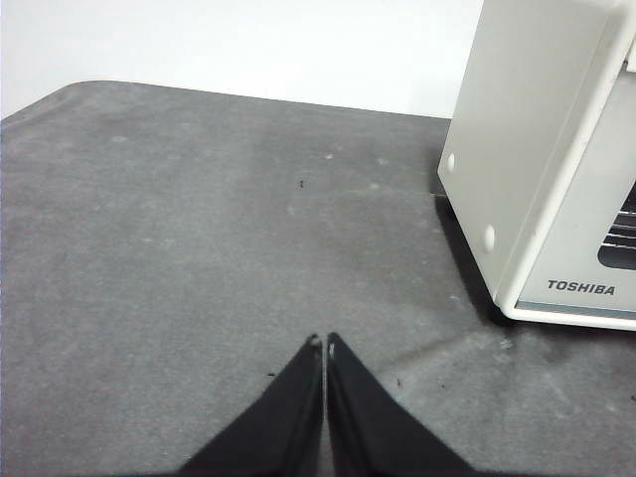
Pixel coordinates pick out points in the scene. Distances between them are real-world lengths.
From the spot at pixel (48, 348) to the spot at pixel (620, 86) it is 323 millimetres.
The range from the camera to the spot at pixel (113, 78) is 685 millimetres.
The segment joining the spot at pixel (107, 79) and the spot at pixel (30, 186) has a length of 348 millimetres.
The spot at pixel (30, 186) sits 406 millimetres from the camera.
The distance from the camera to the spot at pixel (183, 47) is 658 millimetres.
The spot at pixel (587, 91) sits 210 millimetres from the camera.
